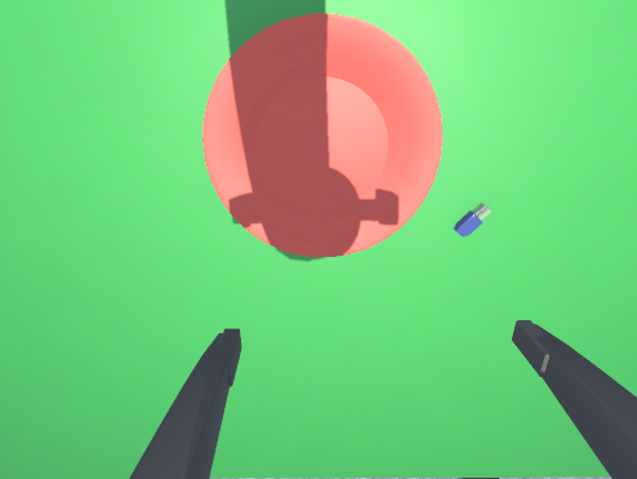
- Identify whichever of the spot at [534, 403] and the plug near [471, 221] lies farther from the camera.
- The spot at [534, 403]
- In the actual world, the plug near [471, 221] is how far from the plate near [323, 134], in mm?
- 195 mm
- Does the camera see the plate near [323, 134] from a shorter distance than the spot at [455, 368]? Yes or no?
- Yes
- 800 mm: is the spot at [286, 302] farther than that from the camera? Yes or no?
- No
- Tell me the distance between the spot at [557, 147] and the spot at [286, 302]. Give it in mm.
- 362 mm
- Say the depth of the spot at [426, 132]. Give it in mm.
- 372 mm
